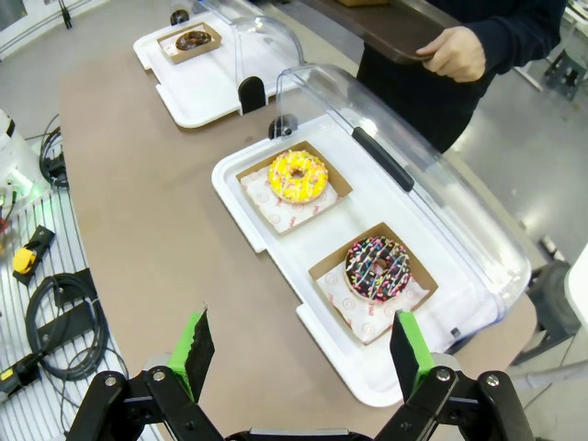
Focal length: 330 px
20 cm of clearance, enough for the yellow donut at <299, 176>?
Yes.
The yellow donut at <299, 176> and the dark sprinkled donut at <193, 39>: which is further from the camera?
The dark sprinkled donut.
